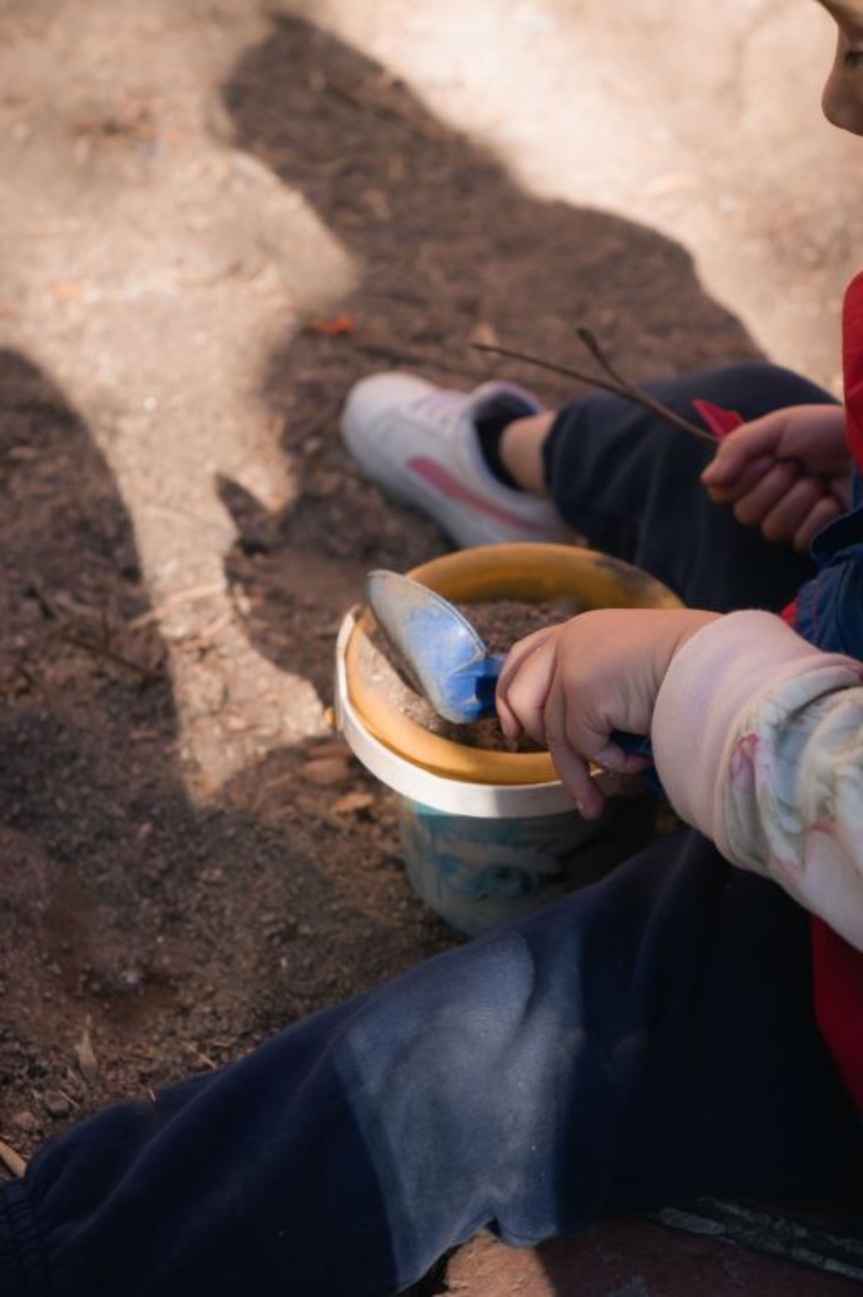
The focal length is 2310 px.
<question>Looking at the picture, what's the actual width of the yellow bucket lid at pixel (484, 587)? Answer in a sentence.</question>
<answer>The span of the yellow bucket lid at pixel (484, 587) from edge to edge is 0.15 m.</answer>
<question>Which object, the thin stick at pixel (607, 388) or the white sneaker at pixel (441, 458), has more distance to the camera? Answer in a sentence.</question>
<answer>Measured from the camera, the farther of the thin stick at pixel (607, 388) and the white sneaker at pixel (441, 458) is the white sneaker.</answer>
